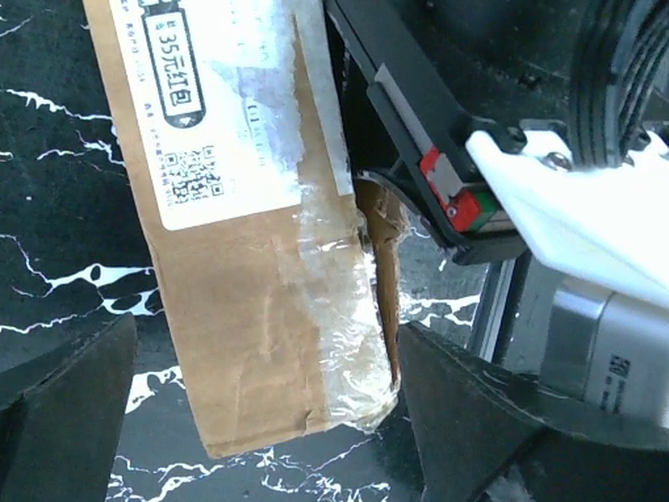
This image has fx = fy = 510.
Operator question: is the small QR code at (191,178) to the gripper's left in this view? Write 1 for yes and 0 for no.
1

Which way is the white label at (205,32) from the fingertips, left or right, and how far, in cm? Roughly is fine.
2 centimetres to the left

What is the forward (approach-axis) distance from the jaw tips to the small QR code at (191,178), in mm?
44 millimetres

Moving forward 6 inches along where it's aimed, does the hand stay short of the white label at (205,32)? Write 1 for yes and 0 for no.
0

